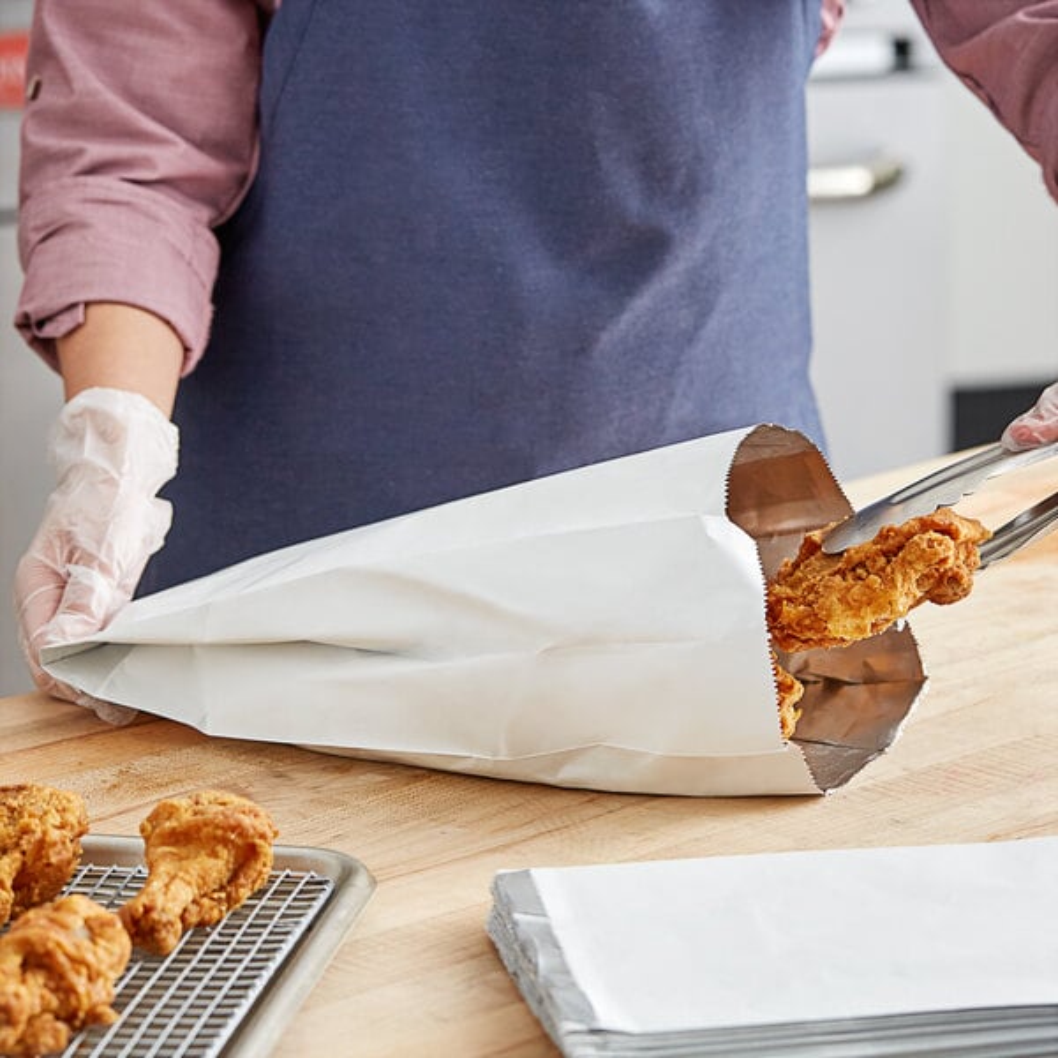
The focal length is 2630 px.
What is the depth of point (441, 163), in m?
1.430
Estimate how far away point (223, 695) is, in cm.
111.9
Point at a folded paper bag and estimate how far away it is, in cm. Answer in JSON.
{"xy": [531, 637], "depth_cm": 105.7}
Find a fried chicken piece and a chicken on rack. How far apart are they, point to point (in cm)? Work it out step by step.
Fried chicken piece: at (871, 581), depth ≈ 107.2 cm
Chicken on rack: at (198, 864), depth ≈ 92.6 cm
Gap in the image plane ≈ 27.4 cm
Depth gap = 107.2 - 92.6 = 14.6 cm
Distance = sqrt(gap in the image plane^2 + depth gap^2) = sqrt(27.4^2 + 14.6^2) = 31.0 cm
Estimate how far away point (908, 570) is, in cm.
107.0
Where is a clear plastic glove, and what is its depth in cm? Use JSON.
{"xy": [96, 526], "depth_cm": 125.7}
